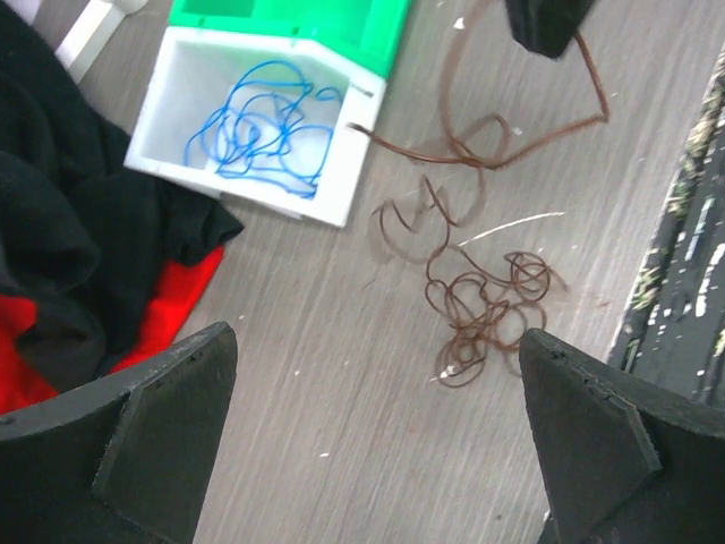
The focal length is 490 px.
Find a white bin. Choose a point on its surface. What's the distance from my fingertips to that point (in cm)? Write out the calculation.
Where the fingertips would meet: at (375, 334), depth ≈ 14.9 cm
White bin: at (245, 187), depth ≈ 35.2 cm
Forward = object depth − fingertip depth = 35.2 − 14.9 = 20.3 cm
Right of the fingertips ≈ -9.7 cm
Down from the fingertips ≈ -8.1 cm
Straight-line distance = √(forward² + right² + down²) = √(20.3² + (-9.7)² + (-8.1)²) = 23.9 cm
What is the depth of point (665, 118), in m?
0.340
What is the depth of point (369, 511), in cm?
37.5
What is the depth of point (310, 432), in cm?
39.8
